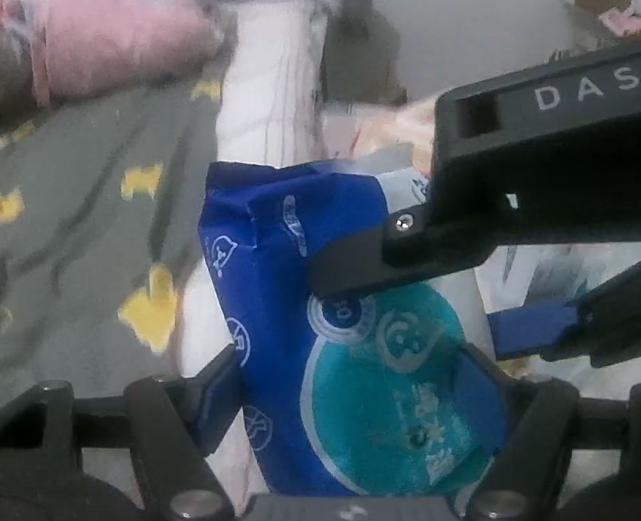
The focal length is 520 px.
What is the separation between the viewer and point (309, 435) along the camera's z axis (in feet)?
0.428

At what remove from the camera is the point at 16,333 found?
0.311m

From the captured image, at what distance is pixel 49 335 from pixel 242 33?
0.854m

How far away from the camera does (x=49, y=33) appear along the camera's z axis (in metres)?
0.764

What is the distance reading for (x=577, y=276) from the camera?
0.342 metres

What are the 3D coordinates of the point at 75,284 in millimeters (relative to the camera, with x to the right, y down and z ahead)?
(-190, 20, 367)

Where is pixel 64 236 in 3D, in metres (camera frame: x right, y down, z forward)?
(-0.233, -0.019, 0.426)

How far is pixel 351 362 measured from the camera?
135 mm

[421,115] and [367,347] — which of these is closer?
[367,347]

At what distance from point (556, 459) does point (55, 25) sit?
970mm

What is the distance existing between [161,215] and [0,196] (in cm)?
29.9

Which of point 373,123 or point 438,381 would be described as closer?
point 438,381

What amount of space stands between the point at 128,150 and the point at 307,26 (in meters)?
0.589

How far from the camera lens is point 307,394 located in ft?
0.431

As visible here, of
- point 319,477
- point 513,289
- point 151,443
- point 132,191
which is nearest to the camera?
point 151,443

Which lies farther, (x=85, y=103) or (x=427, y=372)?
(x=85, y=103)

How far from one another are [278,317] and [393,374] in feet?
0.114

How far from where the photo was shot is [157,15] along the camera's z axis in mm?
780

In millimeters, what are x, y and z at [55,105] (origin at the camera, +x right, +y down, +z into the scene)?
(-484, -271, 811)

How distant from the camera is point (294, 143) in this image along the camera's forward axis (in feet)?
1.608

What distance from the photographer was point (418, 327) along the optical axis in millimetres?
141

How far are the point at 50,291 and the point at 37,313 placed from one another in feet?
0.097

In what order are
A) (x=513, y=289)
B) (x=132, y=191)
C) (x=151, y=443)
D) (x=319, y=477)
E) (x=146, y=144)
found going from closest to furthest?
(x=151, y=443) < (x=319, y=477) < (x=513, y=289) < (x=132, y=191) < (x=146, y=144)
